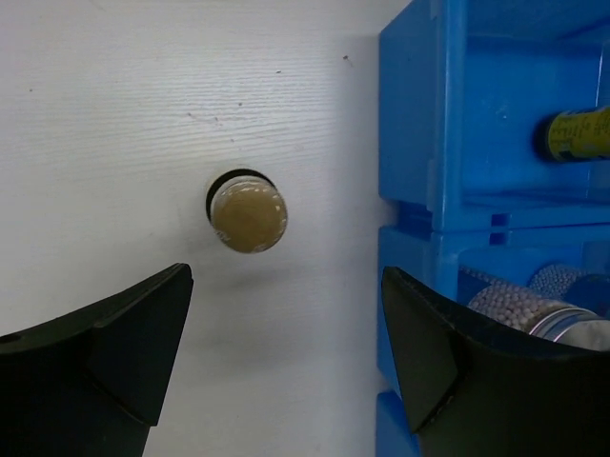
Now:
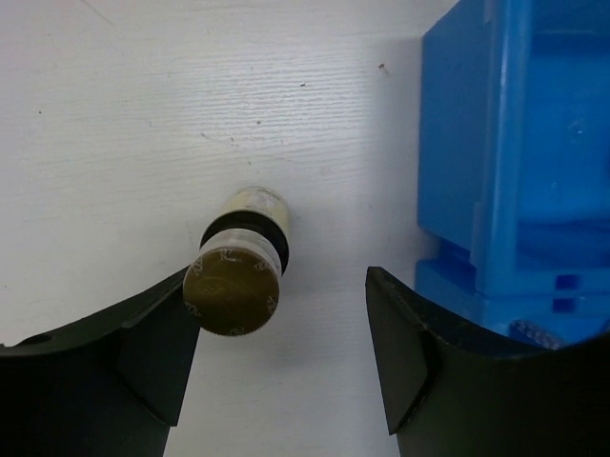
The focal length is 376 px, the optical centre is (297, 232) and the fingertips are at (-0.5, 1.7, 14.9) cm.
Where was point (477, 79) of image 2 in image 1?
[427, 64]
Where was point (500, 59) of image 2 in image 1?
[445, 46]
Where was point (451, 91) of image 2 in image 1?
[406, 77]
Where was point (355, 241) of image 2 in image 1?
[326, 212]
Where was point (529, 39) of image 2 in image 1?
[467, 31]
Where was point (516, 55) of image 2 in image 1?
[458, 43]
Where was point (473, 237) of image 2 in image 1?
[428, 188]
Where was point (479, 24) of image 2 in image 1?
[427, 19]
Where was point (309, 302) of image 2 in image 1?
[282, 285]
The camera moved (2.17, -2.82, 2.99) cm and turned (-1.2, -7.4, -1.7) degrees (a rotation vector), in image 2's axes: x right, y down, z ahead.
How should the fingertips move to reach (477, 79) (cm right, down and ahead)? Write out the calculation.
In image 1: (427, 64)
Lens distortion: small
Corrected for the turn = (427, 64) rotated by (1.2, 7.4, 1.7) degrees = (491, 49)
Shift in y = 49 − 79 = -30 px
Pixels from centre = 49 − 232 = -183 px
Depth = (focal length × move down − pixels from centre × move ahead) / shift = (376 × (-2.82) − (-183) × 2.99) / (-30) = (-1060.32 − (-547.17)) / (-30) = -513.15 / (-30) = 17.1 cm
Right of the camera = (x − centre x) × depth / focal length = (477 − 297) × 17.1 / 376 = 8.2 cm
Down from the camera = (y − centre y) × depth / focal length = (79 − 232) × 17.1 / 376 = -7.0 cm
Offset = (right, down, depth) − fingertips = (8.2, -7.0, 17.1) − (-0.5, 1.7, 14.9) = (8.7, -8.7, 2.2) cm
Between the fingers? no
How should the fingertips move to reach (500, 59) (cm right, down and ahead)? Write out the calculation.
In image 1: (445, 46)
Lens distortion: small
Corrected for the turn = (445, 46) rotated by (1.2, 7.4, 1.7) degrees = (513, 29)
Shift in y = 29 − 59 = -30 px
Pixels from centre = 29 − 232 = -203 px
Depth = (focal length × move down − pixels from centre × move ahead) / shift = (376 × (-2.82) − (-203) × 2.99) / (-30) = (-1060.32 − (-606.97)) / (-30) = -453.35 / (-30) = 15.1 cm
Right of the camera ≈ 8.3 cm
Down from the camera ≈ -7.0 cm
Offset = (right, down, depth) − fingertips = (8.3, -7.0, 15.1) − (-0.5, 1.7, 14.9) = (8.8, -8.7, 0.2) cm
Between the fingers? no
